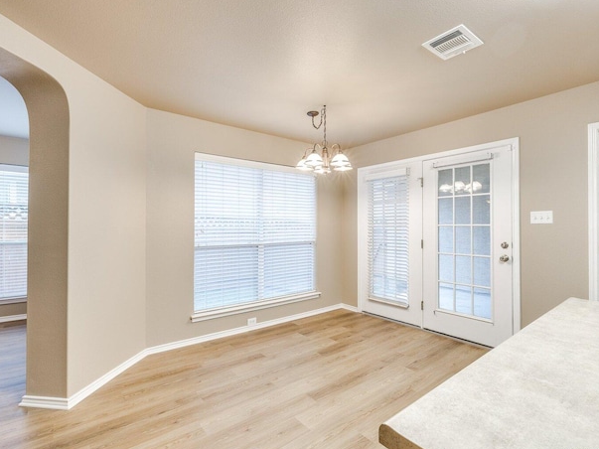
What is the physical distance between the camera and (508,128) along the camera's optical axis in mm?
3145

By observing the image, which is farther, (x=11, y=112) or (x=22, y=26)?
(x=11, y=112)

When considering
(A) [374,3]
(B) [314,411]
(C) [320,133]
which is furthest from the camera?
(C) [320,133]

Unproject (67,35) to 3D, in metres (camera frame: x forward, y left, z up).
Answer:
(1.92, 1.48, 1.21)

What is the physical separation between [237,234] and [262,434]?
2255 millimetres

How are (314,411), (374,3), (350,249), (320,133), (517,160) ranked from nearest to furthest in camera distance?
1. (374,3)
2. (314,411)
3. (517,160)
4. (320,133)
5. (350,249)

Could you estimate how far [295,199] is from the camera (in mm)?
4355

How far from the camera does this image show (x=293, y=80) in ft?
8.24

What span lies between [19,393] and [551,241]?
475cm

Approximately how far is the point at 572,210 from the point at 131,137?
4126mm

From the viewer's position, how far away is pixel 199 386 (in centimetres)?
249

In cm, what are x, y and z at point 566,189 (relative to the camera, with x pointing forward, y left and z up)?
(279, -241, 32)

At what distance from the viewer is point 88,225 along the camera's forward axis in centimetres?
240

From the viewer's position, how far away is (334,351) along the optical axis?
10.5ft

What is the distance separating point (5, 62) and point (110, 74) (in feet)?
2.18

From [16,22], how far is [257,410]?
2.94 m

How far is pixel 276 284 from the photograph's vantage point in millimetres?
4124

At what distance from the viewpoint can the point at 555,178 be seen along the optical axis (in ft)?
9.40

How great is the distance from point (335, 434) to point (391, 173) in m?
3.19

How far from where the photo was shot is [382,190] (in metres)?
4.33

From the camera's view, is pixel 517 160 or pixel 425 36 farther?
pixel 517 160

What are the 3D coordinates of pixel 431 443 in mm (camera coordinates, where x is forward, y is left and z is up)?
(656, -282, -467)

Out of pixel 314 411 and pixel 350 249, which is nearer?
pixel 314 411
